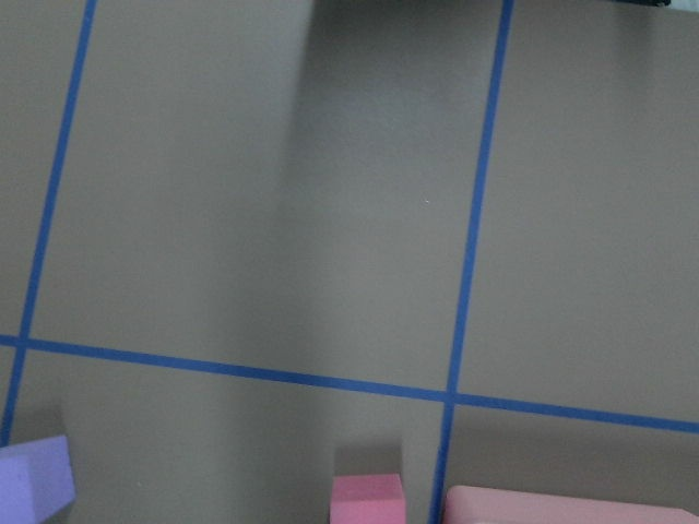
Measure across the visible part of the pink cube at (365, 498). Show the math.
True span ≈ 5.8 cm
Endpoints: (332, 498), (404, 498)
Apparent span = 404 − 332 = 72 px
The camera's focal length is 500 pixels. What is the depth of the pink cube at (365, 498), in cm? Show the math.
Depth = focal length × true span / apparent span = 500 × 5.8 / 72 = 40.3 cm
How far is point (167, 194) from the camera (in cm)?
47.5
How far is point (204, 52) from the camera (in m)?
0.484
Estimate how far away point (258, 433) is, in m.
0.463
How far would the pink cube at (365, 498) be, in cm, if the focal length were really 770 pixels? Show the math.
Depth = focal length × true span / apparent span = 770 × 5.8 / 72 = 62.0 cm
